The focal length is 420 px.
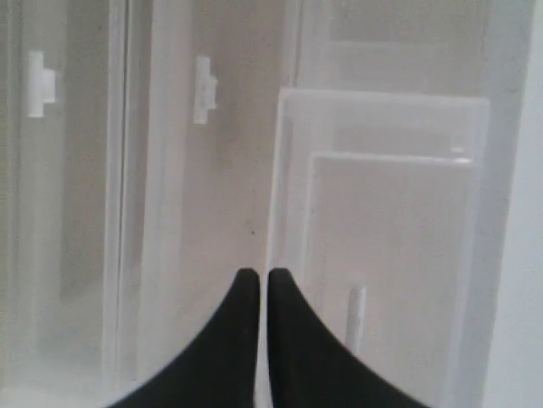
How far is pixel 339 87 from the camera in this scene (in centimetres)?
18.5

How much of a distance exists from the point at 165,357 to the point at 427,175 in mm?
155

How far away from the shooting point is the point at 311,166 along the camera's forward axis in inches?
7.55

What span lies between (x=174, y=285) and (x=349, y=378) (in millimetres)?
154

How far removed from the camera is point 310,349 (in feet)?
0.252

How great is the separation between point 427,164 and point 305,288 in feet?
0.255

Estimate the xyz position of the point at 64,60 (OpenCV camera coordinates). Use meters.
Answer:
(-0.100, -0.060, 0.205)

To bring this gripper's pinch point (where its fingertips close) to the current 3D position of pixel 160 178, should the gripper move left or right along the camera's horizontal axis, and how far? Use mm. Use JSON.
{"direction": "left", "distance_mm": 53}

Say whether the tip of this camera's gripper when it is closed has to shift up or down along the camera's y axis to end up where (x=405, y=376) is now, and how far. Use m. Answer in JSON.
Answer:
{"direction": "down", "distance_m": 0.053}

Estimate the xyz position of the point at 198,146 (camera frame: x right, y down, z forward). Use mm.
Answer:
(-35, -19, 199)

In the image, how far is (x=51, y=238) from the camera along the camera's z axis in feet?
0.715

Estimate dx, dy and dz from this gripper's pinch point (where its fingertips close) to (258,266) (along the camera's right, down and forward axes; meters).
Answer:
(-0.005, 0.006, 0.078)

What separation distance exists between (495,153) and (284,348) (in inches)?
5.14

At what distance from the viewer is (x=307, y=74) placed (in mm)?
186

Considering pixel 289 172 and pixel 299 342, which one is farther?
pixel 289 172

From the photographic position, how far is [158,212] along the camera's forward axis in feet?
0.675

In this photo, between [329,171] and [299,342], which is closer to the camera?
[299,342]

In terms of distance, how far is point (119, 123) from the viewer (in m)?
0.206

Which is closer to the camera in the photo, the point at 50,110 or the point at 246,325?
the point at 246,325

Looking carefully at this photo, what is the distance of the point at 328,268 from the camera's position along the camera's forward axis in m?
0.192

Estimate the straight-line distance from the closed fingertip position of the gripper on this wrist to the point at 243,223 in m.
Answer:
0.080

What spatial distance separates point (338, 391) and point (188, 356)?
27 mm

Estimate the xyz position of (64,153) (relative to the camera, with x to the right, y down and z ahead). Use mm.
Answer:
(-103, -16, 210)

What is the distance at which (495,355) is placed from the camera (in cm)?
17.8

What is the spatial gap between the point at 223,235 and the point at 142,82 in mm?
82
